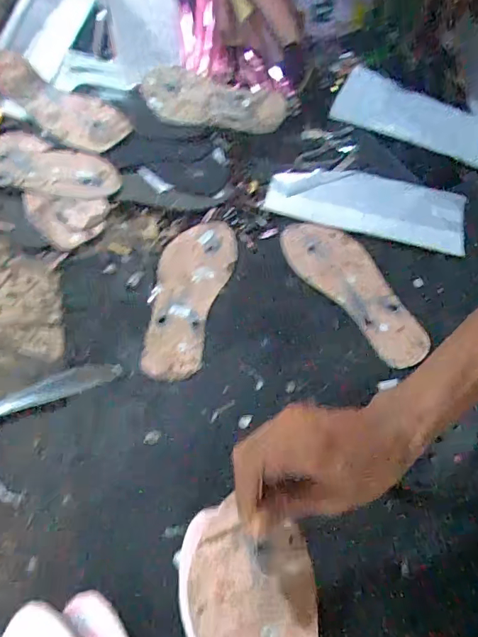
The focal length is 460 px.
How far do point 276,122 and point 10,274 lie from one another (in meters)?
0.438

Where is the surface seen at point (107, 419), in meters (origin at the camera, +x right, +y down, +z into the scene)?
(-0.143, 0.111, 0.506)

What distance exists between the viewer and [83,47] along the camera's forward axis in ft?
2.775

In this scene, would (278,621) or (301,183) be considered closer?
(278,621)

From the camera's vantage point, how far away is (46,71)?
104.2 cm

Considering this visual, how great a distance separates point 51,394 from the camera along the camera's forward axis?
514mm

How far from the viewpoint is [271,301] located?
577mm

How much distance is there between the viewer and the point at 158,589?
437mm

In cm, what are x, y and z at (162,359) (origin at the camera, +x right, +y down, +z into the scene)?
(-8.8, 4.8, 53.7)

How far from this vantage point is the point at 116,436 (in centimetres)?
50.2

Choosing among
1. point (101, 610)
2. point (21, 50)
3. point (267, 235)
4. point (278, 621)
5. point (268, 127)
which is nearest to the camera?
point (278, 621)

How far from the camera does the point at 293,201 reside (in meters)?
0.670

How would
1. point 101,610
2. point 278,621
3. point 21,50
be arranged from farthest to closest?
1. point 21,50
2. point 101,610
3. point 278,621

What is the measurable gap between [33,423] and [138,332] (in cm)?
14.7

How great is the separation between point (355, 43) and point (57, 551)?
0.943 m

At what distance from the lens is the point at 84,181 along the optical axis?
0.684 m

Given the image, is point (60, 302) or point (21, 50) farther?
point (21, 50)

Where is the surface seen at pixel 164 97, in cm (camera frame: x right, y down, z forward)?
(-11.3, -34.2, 72.7)

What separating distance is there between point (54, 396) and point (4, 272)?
7.83 inches

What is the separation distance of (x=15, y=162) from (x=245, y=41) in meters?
0.410

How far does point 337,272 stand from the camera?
599mm

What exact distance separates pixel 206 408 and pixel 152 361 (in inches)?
3.33

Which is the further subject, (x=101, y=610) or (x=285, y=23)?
(x=285, y=23)
